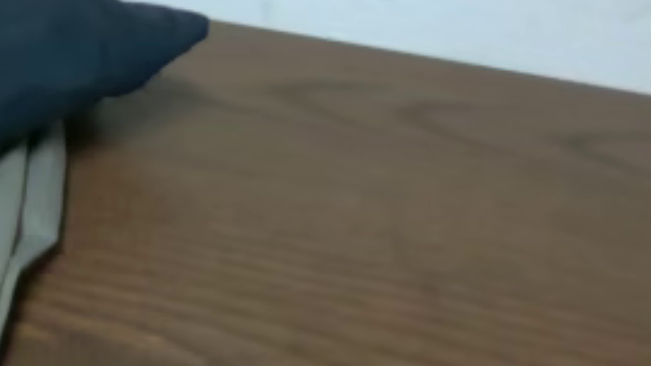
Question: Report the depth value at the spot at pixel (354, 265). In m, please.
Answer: 0.389 m from the camera.

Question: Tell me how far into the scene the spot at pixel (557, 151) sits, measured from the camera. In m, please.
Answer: 0.519 m, roughly.

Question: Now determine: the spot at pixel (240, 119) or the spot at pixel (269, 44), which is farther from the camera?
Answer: Probably the spot at pixel (269, 44).

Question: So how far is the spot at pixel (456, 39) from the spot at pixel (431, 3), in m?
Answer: Close to 0.035 m.

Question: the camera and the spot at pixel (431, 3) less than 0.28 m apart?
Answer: no

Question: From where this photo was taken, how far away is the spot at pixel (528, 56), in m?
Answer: It's roughly 0.604 m from the lens.

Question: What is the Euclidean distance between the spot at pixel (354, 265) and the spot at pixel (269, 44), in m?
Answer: The distance is about 0.255 m.

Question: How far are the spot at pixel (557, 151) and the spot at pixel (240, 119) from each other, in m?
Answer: Roughly 0.209 m in a straight line.

